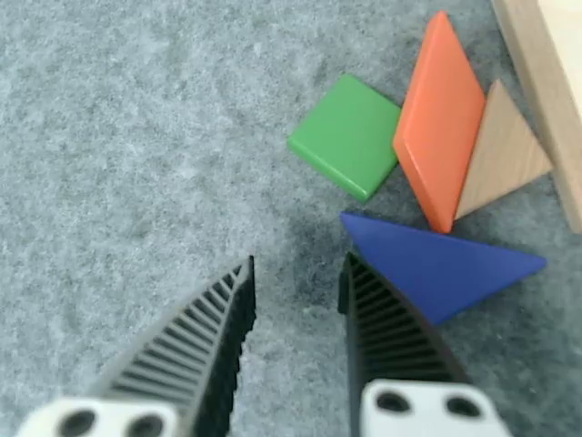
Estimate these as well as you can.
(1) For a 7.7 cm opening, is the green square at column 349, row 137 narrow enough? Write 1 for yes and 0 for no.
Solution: 1
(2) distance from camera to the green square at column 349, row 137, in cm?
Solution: The green square at column 349, row 137 sits about 13.2 cm away.
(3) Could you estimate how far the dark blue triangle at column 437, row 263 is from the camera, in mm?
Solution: I'd say 122 mm.
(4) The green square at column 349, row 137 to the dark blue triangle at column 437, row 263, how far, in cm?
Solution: The distance is about 4.7 cm.
